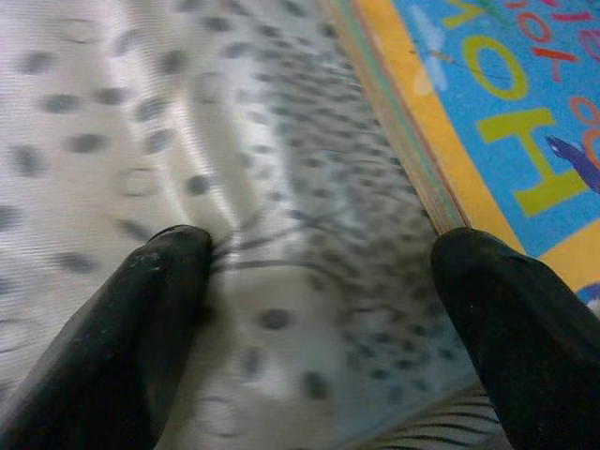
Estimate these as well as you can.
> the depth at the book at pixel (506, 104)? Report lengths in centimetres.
13.0 centimetres
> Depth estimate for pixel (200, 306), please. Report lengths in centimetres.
9.2 centimetres
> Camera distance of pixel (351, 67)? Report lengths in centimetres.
12.1 centimetres
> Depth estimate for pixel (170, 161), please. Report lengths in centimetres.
9.8 centimetres
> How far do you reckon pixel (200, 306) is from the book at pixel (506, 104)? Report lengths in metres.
0.119 metres
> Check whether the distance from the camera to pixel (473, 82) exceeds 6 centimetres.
yes
